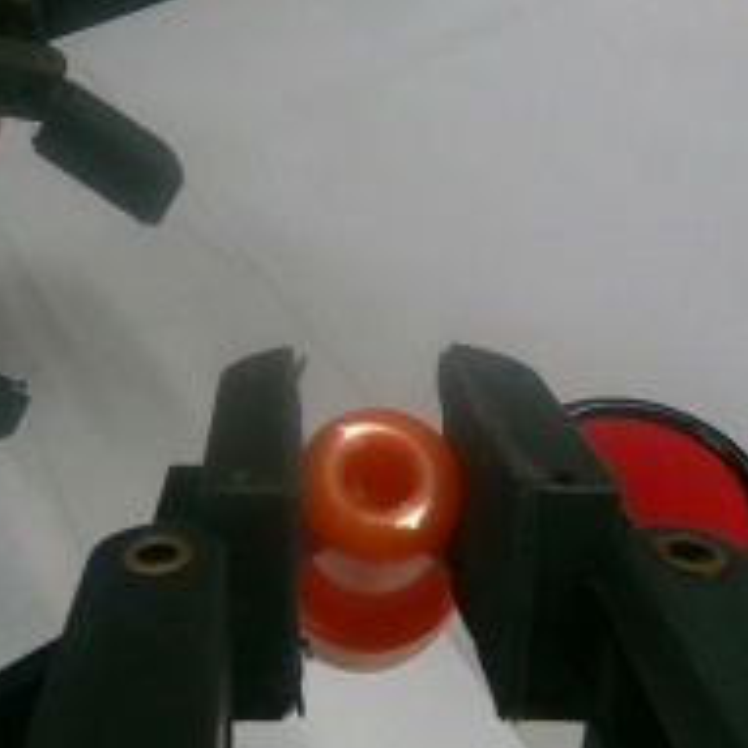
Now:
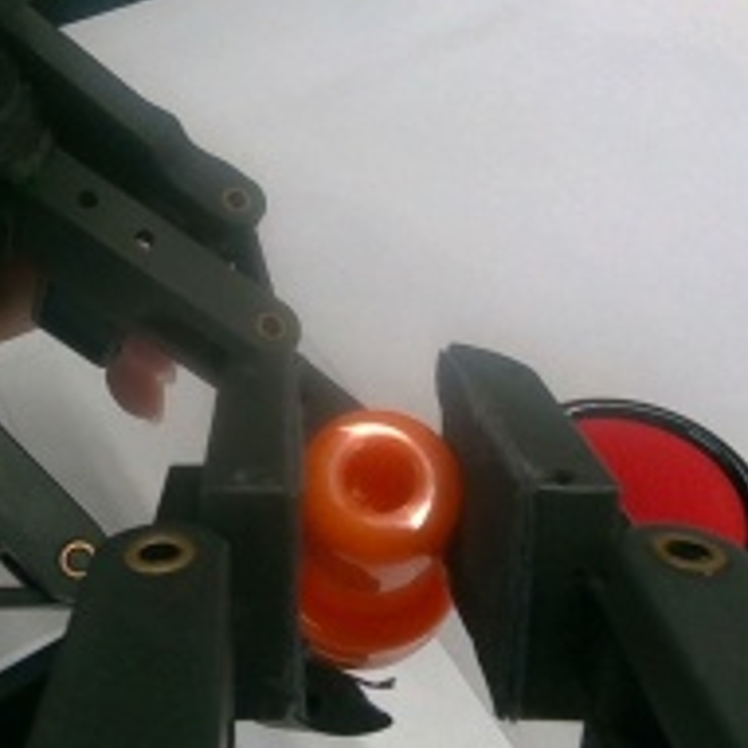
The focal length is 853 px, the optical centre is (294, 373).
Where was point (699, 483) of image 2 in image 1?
[704, 482]
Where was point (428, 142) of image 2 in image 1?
[436, 143]
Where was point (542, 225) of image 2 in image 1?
[549, 224]
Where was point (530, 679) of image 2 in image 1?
on the gripper
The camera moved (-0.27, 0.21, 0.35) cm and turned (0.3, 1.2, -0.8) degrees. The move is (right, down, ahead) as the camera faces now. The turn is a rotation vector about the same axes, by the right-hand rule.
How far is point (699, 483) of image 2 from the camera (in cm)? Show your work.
In image 1: (704, 482)
Lens distortion: small
Corrected for the turn = (704, 482) rotated by (-0.3, -1.2, 0.8) degrees = (681, 491)
Parallax in x = 681 - 699 = -18 px
Pixels from centre = 681 - 294 = 387 px
Depth = (focal length * move right - pixels from centre * move ahead) / parallax = (853 * (-0.27) - 387 * 0.35) / (-18) = (-230.31 - 135.45) / (-18) = -365.76 / (-18) = 20.3 cm
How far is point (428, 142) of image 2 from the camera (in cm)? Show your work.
In image 1: (436, 143)
Lens distortion: small
Corrected for the turn = (436, 143) rotated by (-0.3, -1.2, 0.8) degrees = (421, 150)
Parallax in y = 150 - 142 = 8 px, too small to triangulate
Estimated depth: about 34.1 cm
